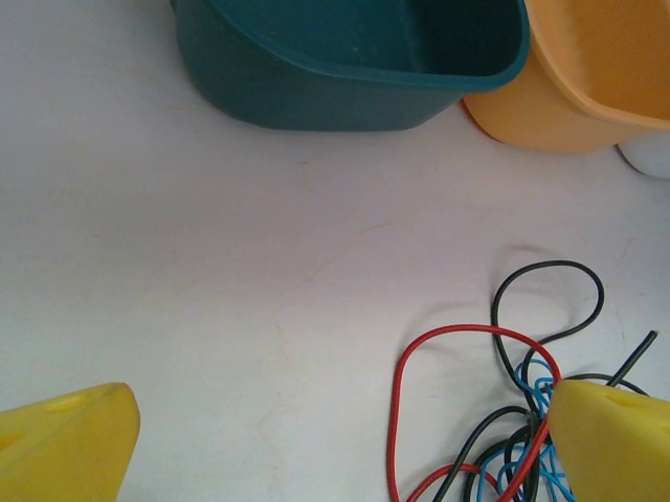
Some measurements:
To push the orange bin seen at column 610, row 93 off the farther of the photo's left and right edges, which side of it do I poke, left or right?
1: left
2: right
2
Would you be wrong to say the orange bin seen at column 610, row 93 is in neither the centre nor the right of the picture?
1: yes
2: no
1
